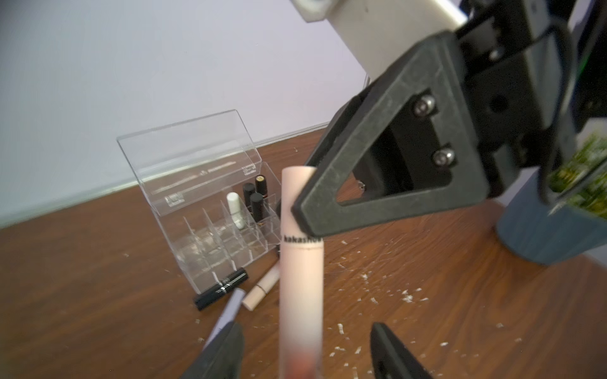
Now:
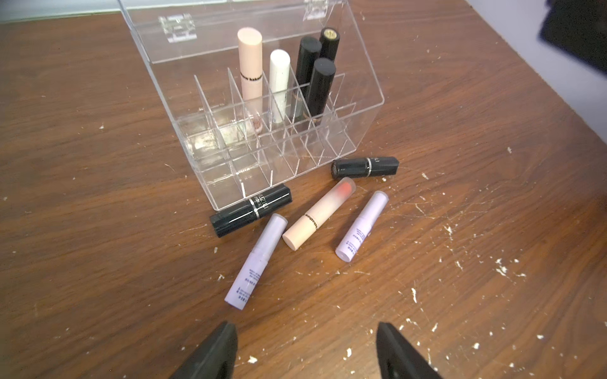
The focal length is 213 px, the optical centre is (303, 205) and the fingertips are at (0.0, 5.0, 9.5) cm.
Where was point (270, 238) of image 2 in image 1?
[233, 305]
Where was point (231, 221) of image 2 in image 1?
[207, 298]
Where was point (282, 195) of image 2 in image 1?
[240, 275]
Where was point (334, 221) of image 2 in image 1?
[280, 286]
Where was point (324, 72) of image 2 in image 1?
[256, 200]
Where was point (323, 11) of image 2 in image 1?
[254, 169]
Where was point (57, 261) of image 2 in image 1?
[93, 347]
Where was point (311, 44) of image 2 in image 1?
[248, 186]
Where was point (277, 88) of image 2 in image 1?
[232, 212]
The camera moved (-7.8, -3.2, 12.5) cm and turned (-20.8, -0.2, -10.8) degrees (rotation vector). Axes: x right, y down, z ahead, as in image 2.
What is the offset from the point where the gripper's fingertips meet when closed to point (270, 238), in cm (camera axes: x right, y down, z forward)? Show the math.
Same point in image 1: (233, 305)
Lens distortion: small
Corrected for the turn = (233, 305) rotated by (20.8, 0.2, 10.8) degrees = (230, 208)
Shift in x = 230 - 270 = -40 px
Pixels from centre = 230 - 303 = -73 px
Depth = (focal length * move right - pixels from centre * move ahead) / shift = (213 * (-7.8) - (-73) * 12.5) / (-40) = (-1661.4 - (-912.5)) / (-40) = -748.9 / (-40) = 18.7 cm
Right of the camera = (x - centre x) * depth / focal length = (270 - 303) * 18.7 / 213 = -2.9 cm
Down from the camera = (y - centre y) * depth / focal length = (238 - 205) * 18.7 / 213 = 2.9 cm
Offset = (right, down, depth) - fingertips = (-2.9, 2.9, 18.7) - (0.0, 5.0, 9.5) = (-2.9, -2.1, 9.2) cm
Between the fingers? no
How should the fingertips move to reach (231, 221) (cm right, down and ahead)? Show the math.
Same point in image 1: (207, 298)
Lens distortion: small
Corrected for the turn = (207, 298) rotated by (20.8, 0.2, 10.8) degrees = (207, 198)
Shift in x = 207 - 231 = -24 px
Pixels from centre = 207 - 303 = -96 px
Depth = (focal length * move right - pixels from centre * move ahead) / shift = (213 * (-7.8) - (-96) * 12.5) / (-24) = (-1661.4 - (-1200)) / (-24) = -461.4 / (-24) = 19.2 cm
Right of the camera = (x - centre x) * depth / focal length = (231 - 303) * 19.2 / 213 = -6.5 cm
Down from the camera = (y - centre y) * depth / focal length = (221 - 205) * 19.2 / 213 = 1.4 cm
Offset = (right, down, depth) - fingertips = (-6.5, 1.4, 19.2) - (0.0, 5.0, 9.5) = (-6.5, -3.6, 9.7) cm
Between the fingers? no
